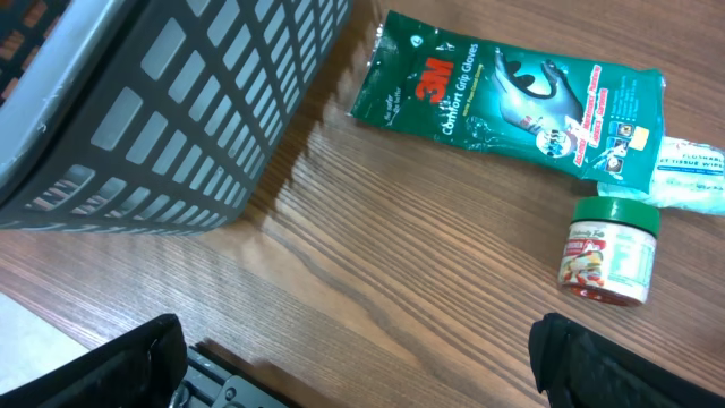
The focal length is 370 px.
My hand camera: how far up or down to the grey slatted basket at pixel (142, 162) from my aim? Measure in centimeters.
1.1 centimeters up
What forward advance puts the fingertips level with the grey slatted basket at pixel (142, 162)? Measure in centimeters.
roughly 10.2 centimeters
Check whether the small jar at pixel (607, 261) sits less than 66 centimeters away from the jaw tips. Reply YES or NO.
YES
The green packet at pixel (557, 111): left or right of the hand?
right
